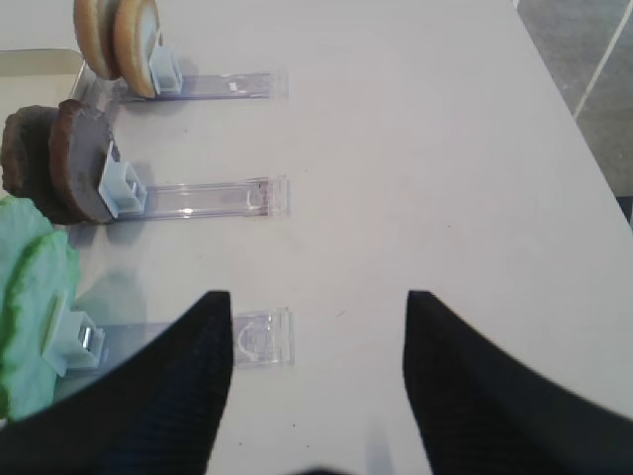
Question: Would you say the surface at (520,350) sits under 0.19 meters away from the camera? True or false?
Answer: false

Question: For the surface at (214,366) and the white table at (435,147), which is farther from the camera? Reply in plain English.
Answer: Of the surface at (214,366) and the white table at (435,147), the more distant from the viewpoint is the white table at (435,147).

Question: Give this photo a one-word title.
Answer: Ingredients

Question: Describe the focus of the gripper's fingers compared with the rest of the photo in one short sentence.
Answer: The dark gripper fingers are blurry, while the table and the items on it are clearer.

Question: Estimate the camera's range to the surface at (27,135). Reply in plain English.
Answer: The photo places the surface at (27,135) at a depth of 0.339 meters.

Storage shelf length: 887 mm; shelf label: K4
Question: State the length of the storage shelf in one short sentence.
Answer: The storage shelf is 887 mm long.

Question: How far away from the viewer does the green ruffled lettuce at (31,307) sit? Reply in plain English.
Answer: The green ruffled lettuce at (31,307) sits 0.252 meters from the camera.

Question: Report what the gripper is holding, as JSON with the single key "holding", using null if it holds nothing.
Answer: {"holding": null}

